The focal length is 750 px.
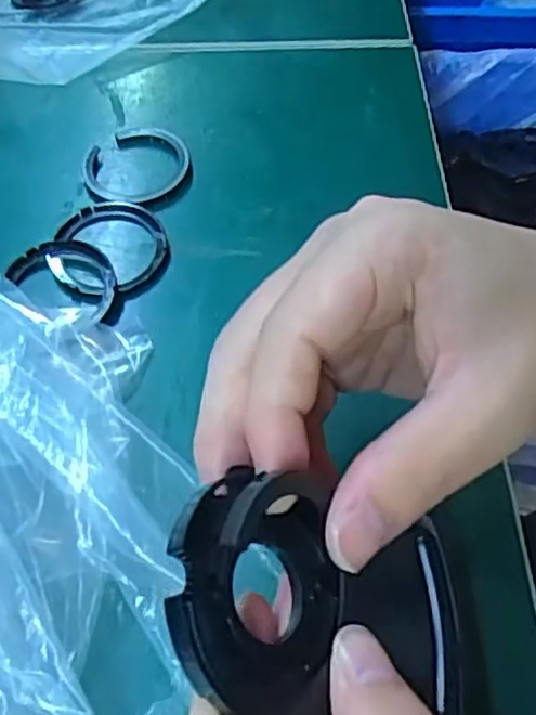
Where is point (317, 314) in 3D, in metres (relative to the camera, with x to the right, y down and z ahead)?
(0.012, -0.010, 0.177)

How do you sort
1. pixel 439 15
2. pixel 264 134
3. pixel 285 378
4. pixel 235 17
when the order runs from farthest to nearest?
pixel 439 15 → pixel 235 17 → pixel 264 134 → pixel 285 378

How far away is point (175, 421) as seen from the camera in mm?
278

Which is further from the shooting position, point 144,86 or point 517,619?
point 144,86

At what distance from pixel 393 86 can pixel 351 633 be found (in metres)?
0.292

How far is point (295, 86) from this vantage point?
382 millimetres

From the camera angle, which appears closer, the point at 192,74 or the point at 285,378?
the point at 285,378

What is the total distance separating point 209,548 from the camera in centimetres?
16.6

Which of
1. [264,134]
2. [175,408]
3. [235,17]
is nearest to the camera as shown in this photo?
[175,408]

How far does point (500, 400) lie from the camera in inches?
7.19

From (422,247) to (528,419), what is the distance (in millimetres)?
49

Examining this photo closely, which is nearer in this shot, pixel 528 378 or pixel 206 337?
pixel 528 378

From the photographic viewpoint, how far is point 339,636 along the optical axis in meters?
0.178

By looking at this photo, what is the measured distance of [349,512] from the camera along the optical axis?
0.177 meters

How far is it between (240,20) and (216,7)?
17 mm

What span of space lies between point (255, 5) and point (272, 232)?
0.562ft

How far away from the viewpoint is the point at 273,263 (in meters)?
0.321

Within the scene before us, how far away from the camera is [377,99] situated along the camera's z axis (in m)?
0.377

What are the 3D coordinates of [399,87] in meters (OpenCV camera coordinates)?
(0.068, -0.141, 0.380)

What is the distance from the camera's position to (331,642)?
178 millimetres

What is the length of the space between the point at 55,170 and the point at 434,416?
0.241 meters

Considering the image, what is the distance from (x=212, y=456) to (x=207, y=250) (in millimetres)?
155

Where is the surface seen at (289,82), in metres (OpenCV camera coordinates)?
(0.011, -0.146, 0.385)
